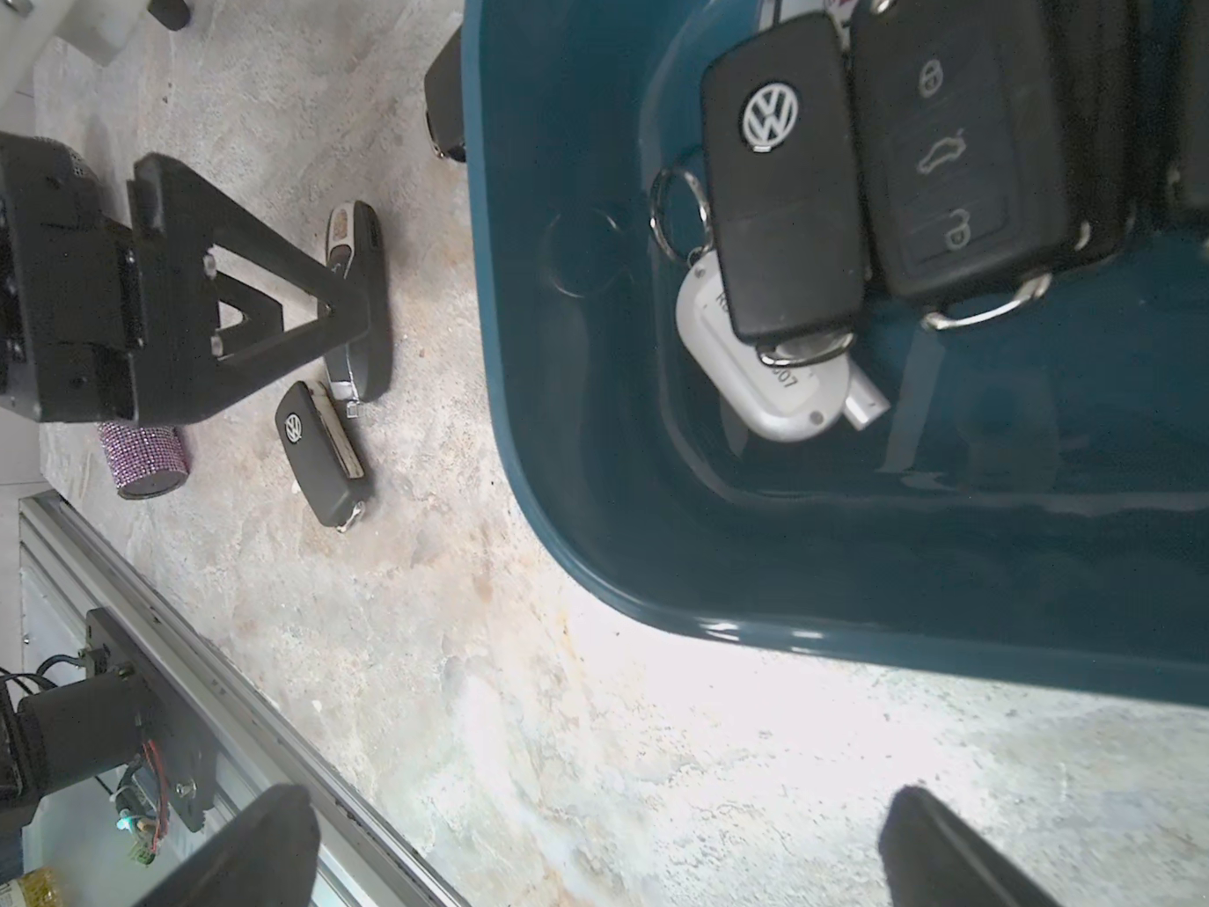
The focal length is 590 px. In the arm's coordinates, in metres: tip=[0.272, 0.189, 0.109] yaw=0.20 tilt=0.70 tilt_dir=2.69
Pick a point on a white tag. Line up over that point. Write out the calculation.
White tag: pixel (741, 371)
Going straight down, the gripper lands at: (784, 631)
Gap right in the image: about -0.008 m
Gap up in the image: about 0.070 m
Image right, in the arm's axes = (cos(yaw), sin(yaw)) = (cos(0.20), sin(0.20)) = (0.980, 0.199)
Image up, in the arm's axes = (-sin(yaw), cos(yaw)) = (-0.199, 0.980)
Move = gap right * image right + gap up * image up = -0.008 * (0.980, 0.199) + 0.070 * (-0.199, 0.980) = (-0.022, 0.067) m
Target = tip + move = (0.272, 0.189) + (-0.022, 0.067) = (0.250, 0.256) m
Distance to move = sqrt((-0.022)^2 + 0.067^2) = 0.071 m
Lined up before the move (within 0.02 m)? 0.071 >= 0.02, so no
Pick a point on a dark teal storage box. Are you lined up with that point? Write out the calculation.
Dark teal storage box: pixel (505, 371)
Going straight down, the gripper lands at: (784, 631)
Gap right in the image: about -0.048 m
Gap up in the image: about 0.068 m
Image right, in the arm's axes = (cos(yaw), sin(yaw)) = (cos(0.20), sin(0.20)) = (0.980, 0.199)
Image up, in the arm's axes = (-sin(yaw), cos(yaw)) = (-0.199, 0.980)
Move = gap right * image right + gap up * image up = -0.048 * (0.980, 0.199) + 0.068 * (-0.199, 0.980) = (-0.061, 0.057) m
Target = tip + move = (0.272, 0.189) + (-0.061, 0.057) = (0.211, 0.246) m
Distance to move = sqrt((-0.061)^2 + 0.057^2) = 0.083 m
Lined up (within 0.02 m)? 0.083 >= 0.02, so no
